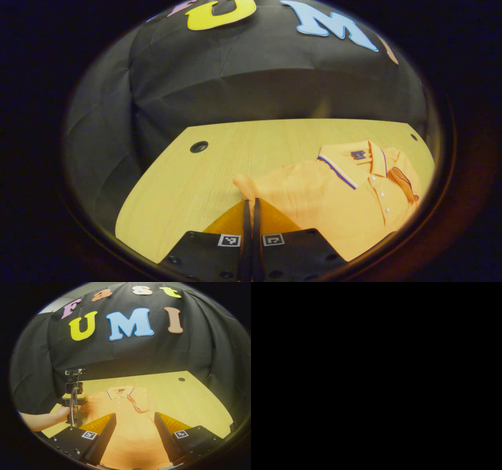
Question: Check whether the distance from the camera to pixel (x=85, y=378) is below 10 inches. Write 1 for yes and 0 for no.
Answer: 0

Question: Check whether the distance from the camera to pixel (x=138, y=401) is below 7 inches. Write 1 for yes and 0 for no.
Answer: 0

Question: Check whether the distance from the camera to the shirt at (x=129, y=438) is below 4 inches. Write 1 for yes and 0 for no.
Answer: 0

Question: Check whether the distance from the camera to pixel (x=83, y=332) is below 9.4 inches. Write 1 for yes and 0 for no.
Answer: 0

